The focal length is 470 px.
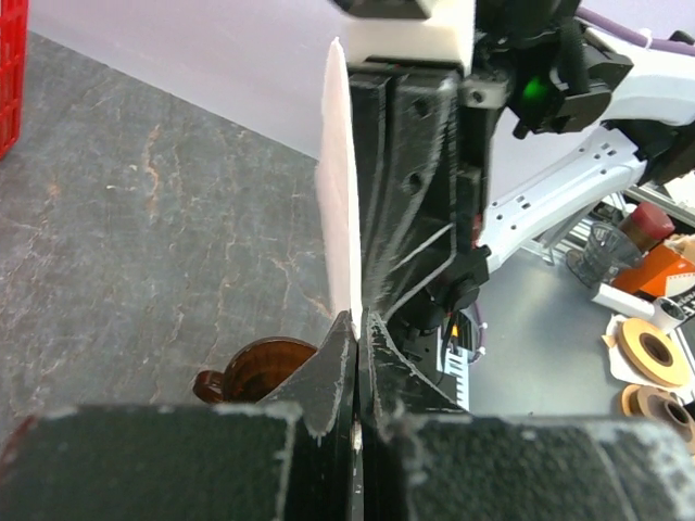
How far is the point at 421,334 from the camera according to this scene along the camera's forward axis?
22.57 inches

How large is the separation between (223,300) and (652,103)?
44.9 centimetres

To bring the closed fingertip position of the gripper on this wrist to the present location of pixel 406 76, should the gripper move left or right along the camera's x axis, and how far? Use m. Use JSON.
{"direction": "right", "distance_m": 0.022}

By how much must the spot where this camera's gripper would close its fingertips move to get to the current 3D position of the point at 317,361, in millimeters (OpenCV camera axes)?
(-10, 3, -49)

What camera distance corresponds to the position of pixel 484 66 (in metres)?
0.259

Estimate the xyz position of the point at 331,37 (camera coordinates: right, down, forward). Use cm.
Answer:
(-2.3, -32.3, 67.8)

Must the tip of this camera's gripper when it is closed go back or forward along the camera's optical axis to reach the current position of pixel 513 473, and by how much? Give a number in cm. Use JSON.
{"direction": "back", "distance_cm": 11.9}

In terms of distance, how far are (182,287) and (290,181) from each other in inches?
9.95

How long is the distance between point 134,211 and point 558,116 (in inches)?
18.11

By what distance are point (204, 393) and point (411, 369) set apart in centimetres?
31.9

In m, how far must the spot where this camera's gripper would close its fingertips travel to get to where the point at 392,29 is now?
0.130

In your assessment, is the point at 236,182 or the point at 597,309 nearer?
the point at 236,182

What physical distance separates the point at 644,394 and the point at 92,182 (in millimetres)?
763

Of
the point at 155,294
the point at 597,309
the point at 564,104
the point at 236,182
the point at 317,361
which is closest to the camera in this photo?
the point at 317,361

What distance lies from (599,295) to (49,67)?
0.897 m

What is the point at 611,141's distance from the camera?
48.1 cm

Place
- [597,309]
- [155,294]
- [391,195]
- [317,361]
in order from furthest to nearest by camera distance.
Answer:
[597,309] > [155,294] > [391,195] > [317,361]

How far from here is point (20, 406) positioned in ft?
1.239

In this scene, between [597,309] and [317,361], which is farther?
[597,309]

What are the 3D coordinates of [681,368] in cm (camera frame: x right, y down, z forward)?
(51.9, 16.8, 70.4)

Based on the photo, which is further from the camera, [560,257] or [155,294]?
[560,257]

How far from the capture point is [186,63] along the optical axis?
2.393ft

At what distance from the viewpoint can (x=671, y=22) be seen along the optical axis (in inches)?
23.79

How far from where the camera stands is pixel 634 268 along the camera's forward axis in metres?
0.785

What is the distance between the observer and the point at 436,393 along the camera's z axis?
8.3cm

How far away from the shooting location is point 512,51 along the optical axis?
27.4 centimetres

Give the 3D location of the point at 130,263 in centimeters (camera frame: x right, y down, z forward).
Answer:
(-22.8, 0.3, 50.1)
